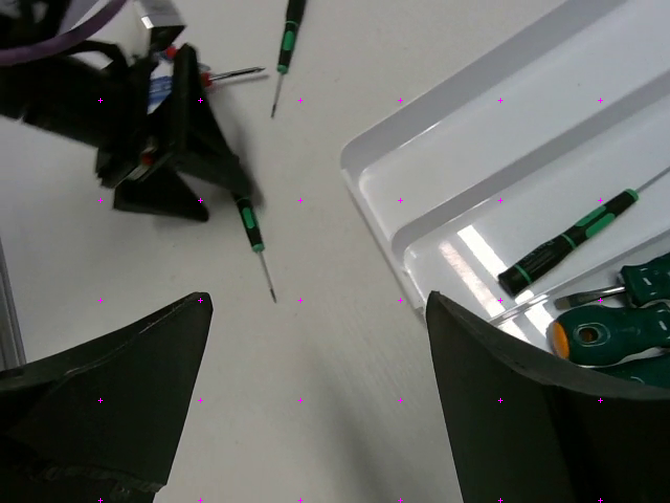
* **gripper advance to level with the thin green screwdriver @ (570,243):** 8.9 cm
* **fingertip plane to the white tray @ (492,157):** 16.7 cm
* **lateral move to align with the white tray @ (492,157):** 12.1 cm right
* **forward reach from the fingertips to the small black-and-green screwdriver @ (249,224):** 16.9 cm
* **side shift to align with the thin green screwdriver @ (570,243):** 15.5 cm right
